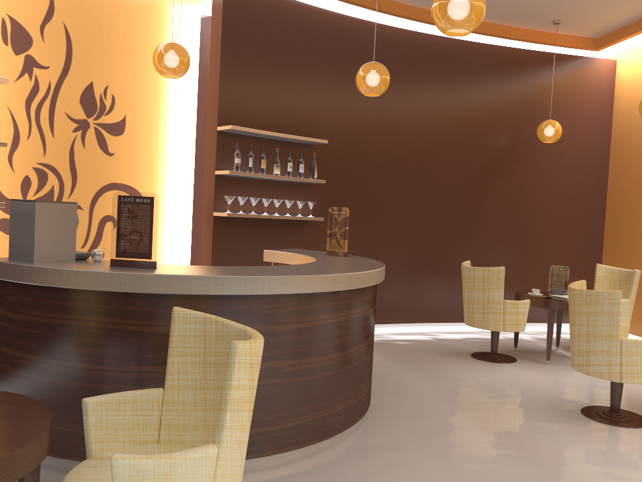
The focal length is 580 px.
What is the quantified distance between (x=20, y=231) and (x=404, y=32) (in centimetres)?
544

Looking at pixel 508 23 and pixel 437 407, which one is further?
pixel 508 23

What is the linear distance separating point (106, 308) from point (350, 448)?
1.72 metres

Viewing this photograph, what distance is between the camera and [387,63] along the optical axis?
711 centimetres

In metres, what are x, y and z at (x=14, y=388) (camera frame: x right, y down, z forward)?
(-1.68, 0.80, 3.15)

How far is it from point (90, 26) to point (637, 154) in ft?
22.1

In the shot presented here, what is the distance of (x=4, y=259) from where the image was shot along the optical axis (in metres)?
3.23

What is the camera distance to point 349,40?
22.4ft

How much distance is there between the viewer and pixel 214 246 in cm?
595

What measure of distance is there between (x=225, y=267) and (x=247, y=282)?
455 millimetres

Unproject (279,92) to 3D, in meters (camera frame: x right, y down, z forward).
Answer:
(-0.45, -1.64, 6.36)

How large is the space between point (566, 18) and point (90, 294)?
6617mm

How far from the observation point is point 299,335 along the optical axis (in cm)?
328

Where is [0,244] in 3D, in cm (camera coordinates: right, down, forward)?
(-279, 3, 503)

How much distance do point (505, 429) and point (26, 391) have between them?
10.1 feet

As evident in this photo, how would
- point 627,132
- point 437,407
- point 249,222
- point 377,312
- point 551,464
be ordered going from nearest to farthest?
point 551,464, point 437,407, point 249,222, point 377,312, point 627,132

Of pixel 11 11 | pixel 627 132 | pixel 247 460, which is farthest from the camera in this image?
pixel 627 132

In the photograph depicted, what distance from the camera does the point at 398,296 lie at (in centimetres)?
739

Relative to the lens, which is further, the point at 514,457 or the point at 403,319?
the point at 403,319

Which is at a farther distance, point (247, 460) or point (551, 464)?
point (551, 464)

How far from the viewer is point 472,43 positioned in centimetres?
754

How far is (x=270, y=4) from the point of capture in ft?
20.3

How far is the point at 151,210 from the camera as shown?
314 cm
